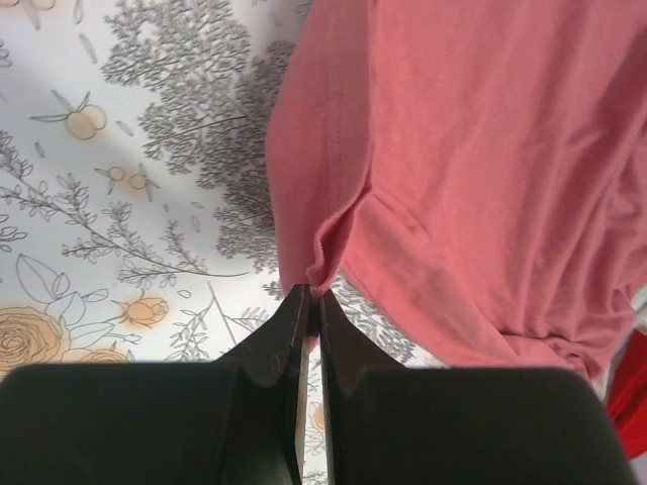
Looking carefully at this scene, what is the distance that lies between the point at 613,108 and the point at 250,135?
296mm

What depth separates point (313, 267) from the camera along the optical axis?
146 mm

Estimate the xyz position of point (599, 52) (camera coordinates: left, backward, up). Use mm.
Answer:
(-200, -276, 137)

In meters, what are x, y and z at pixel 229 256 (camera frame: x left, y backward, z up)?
(0.045, -0.209, -0.005)

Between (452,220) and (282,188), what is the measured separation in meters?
0.154

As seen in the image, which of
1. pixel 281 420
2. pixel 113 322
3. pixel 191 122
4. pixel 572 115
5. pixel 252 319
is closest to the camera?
pixel 281 420

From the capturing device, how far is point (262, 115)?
187mm

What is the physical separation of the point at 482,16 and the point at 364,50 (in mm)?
106

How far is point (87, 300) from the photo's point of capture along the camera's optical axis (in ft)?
0.604

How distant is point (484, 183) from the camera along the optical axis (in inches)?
10.88

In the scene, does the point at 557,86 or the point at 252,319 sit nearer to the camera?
the point at 252,319

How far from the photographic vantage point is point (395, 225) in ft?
0.778

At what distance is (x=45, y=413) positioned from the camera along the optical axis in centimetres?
3.1

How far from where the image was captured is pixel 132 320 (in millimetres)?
199

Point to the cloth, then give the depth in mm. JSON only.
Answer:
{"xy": [465, 172], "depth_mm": 264}

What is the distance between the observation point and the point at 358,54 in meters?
0.161

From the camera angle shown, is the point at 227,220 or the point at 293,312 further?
the point at 227,220

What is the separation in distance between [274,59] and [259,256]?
0.099m
